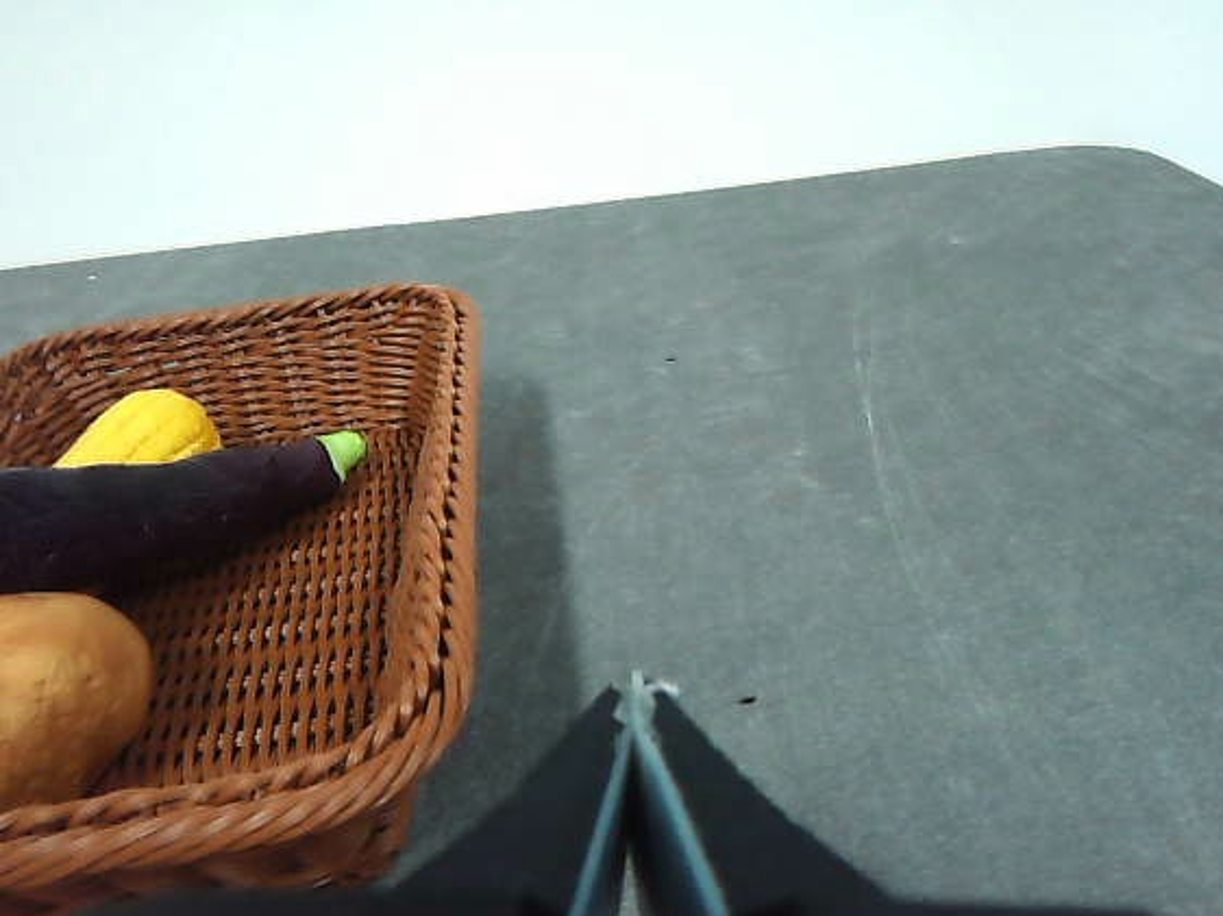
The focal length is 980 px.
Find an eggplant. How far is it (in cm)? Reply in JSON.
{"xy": [129, 516], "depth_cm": 29.4}
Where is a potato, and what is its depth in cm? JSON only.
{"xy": [18, 697], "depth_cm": 23.0}
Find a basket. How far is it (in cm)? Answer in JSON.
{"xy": [421, 547], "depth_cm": 26.6}
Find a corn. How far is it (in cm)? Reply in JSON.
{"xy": [138, 427], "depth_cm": 34.9}
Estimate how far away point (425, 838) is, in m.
0.26
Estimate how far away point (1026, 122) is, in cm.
69.9
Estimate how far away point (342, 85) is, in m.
0.64
